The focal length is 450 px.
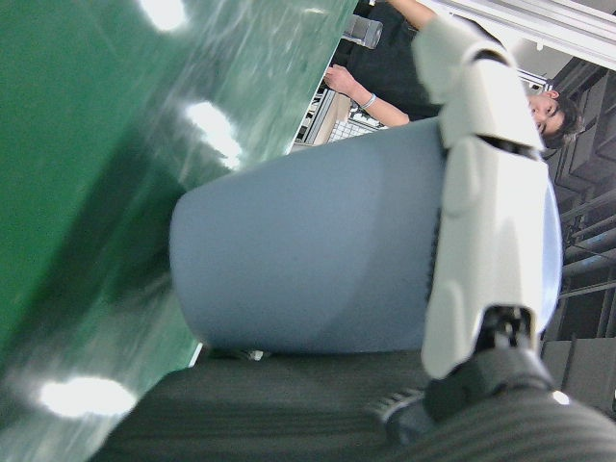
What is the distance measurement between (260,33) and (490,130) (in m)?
0.12

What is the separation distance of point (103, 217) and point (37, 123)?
0.112 feet

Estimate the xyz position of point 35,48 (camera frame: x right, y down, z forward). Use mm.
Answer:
(-43, -29, 70)

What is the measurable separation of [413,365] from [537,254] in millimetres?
37

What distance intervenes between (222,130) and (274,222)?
0.07 meters

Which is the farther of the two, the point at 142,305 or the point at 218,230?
the point at 142,305

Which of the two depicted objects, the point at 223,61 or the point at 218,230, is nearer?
the point at 218,230

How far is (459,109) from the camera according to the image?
0.317 feet

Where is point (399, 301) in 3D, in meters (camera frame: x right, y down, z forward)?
(0.022, 0.017, 0.110)

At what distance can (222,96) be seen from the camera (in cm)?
15.5

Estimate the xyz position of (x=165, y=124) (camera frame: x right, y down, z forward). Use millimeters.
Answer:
(-39, -30, 120)

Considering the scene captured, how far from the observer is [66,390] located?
11.5 centimetres

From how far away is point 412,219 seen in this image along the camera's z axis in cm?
10.8

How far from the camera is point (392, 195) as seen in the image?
0.11 meters

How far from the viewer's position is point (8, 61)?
66 mm

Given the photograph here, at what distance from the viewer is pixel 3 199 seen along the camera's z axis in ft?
0.24

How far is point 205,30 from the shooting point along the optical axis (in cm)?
12.5

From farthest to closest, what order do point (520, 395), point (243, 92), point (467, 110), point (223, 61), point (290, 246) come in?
point (243, 92)
point (223, 61)
point (290, 246)
point (467, 110)
point (520, 395)

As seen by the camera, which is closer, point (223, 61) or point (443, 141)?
point (443, 141)

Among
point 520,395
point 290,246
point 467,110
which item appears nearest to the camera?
point 520,395

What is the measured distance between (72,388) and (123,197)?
53 mm

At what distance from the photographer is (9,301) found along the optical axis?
8.3 cm

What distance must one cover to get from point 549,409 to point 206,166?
0.13 m
